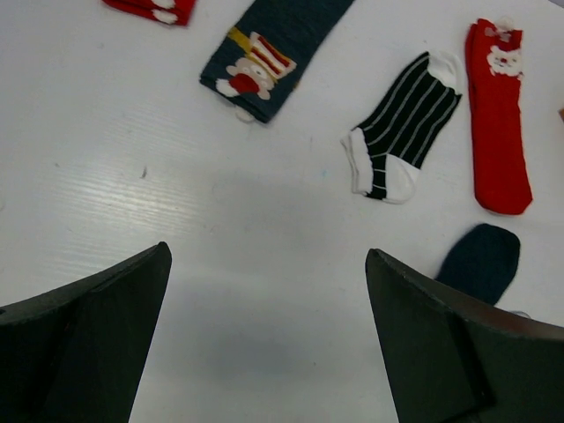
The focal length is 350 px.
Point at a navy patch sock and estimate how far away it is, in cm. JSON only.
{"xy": [259, 63], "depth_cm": 34.0}
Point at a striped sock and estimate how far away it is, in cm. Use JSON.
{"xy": [390, 144], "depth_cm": 37.5}
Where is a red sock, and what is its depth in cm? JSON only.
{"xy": [173, 12], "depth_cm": 32.0}
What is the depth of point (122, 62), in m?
0.313
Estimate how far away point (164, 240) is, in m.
0.308
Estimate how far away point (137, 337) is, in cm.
11.8
